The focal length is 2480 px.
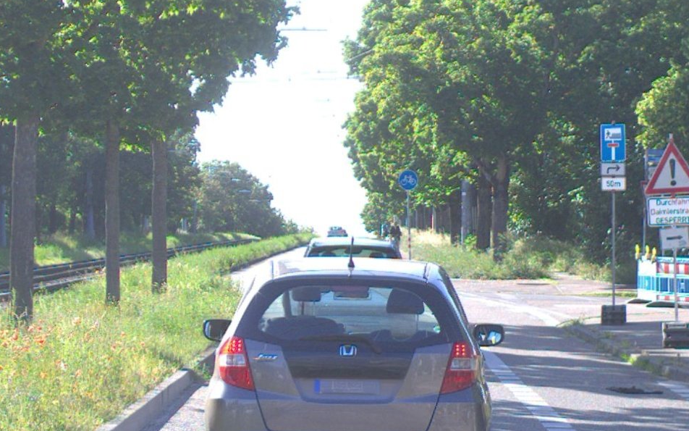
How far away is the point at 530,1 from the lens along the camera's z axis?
73.6 meters

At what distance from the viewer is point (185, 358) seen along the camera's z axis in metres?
27.3

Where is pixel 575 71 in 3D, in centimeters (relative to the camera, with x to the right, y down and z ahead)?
(682, -422, 7344)

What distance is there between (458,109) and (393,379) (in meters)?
57.7

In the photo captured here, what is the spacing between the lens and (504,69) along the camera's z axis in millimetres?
70613

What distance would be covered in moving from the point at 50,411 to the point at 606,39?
6087cm

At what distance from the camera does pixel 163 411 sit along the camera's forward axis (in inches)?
828

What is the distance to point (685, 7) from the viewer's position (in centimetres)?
7277

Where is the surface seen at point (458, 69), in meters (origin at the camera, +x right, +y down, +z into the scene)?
(3.25, -4.15, 70.94)

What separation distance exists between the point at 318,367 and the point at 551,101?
2367 inches

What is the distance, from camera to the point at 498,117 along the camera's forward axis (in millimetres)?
72874

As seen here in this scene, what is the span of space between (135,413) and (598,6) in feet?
174

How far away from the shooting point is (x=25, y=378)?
1808 centimetres

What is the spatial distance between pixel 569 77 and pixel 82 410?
56.1m

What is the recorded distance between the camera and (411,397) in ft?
44.5

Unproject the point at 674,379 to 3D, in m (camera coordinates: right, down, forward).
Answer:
(3.98, 1.96, 29.77)

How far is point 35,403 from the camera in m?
16.8
